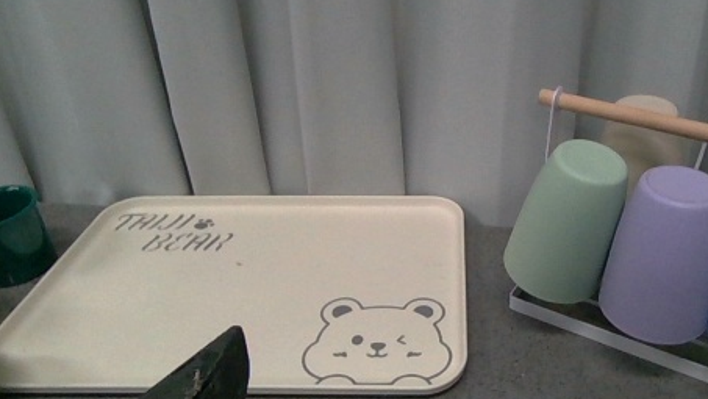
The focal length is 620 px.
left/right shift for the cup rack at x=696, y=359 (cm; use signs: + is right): 18.4
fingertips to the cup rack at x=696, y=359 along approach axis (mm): 273
